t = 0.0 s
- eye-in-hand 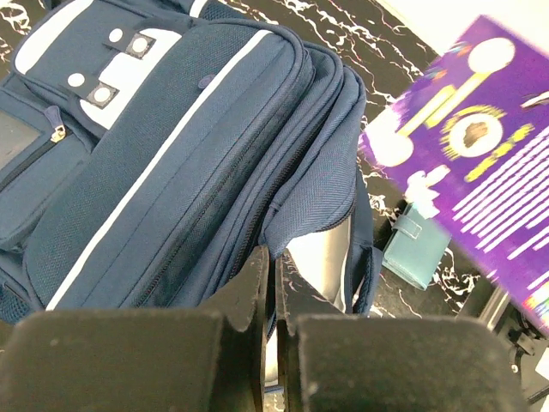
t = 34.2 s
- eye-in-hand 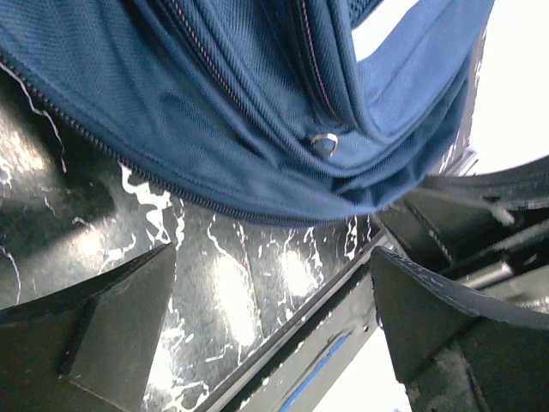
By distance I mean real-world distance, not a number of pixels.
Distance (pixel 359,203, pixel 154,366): 16.1 cm
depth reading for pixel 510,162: 63.1 cm
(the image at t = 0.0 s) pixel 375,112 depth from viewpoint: 47.4 cm
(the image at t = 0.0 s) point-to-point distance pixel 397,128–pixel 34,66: 34.9 cm
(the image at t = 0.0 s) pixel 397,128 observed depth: 26.3 cm
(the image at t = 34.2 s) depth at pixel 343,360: 42.0 cm
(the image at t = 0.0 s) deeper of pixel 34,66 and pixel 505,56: Pixel 34,66
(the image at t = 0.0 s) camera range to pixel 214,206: 16.6 cm
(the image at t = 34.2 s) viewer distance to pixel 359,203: 18.4 cm
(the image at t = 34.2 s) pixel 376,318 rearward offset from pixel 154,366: 22.3 cm
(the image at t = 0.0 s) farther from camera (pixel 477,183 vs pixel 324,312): Pixel 477,183
